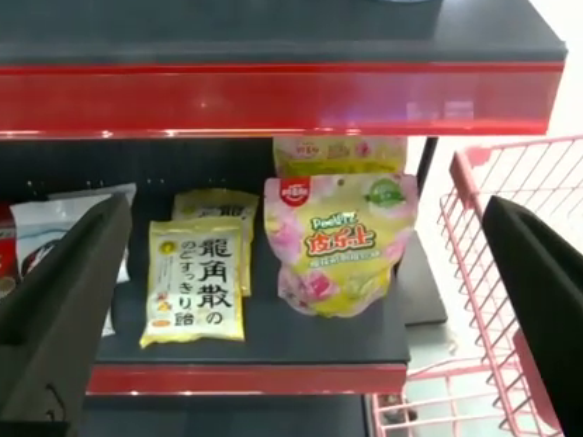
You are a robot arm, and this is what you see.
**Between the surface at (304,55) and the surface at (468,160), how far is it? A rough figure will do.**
approx. 31 cm

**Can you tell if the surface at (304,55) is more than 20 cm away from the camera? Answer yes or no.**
yes

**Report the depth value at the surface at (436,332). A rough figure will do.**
approx. 114 cm

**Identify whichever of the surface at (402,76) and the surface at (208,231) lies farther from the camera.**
the surface at (208,231)

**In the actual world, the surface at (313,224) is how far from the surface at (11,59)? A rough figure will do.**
approx. 34 cm

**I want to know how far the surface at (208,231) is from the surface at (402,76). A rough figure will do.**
approx. 44 cm

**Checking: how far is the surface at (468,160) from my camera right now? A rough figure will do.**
approx. 52 cm

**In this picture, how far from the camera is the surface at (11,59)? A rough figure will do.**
approx. 27 cm

